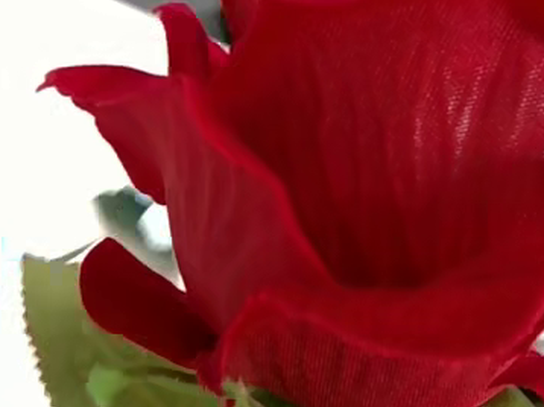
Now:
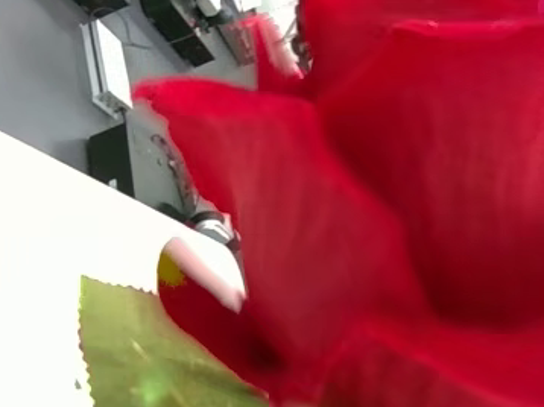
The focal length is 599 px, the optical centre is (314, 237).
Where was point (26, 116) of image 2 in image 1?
out of view
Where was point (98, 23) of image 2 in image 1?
out of view
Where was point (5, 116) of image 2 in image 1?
out of view
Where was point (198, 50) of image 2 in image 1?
out of view
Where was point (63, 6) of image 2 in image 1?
out of view
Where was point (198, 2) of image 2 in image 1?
out of view
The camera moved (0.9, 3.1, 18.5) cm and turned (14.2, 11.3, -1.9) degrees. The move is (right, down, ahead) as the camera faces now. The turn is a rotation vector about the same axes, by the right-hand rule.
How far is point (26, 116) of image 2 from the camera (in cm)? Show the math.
In image 1: out of view, so can't triangulate
Estimated depth: about 195.8 cm
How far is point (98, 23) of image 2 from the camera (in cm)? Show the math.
In image 1: out of view, so can't triangulate
Estimated depth: about 261.0 cm
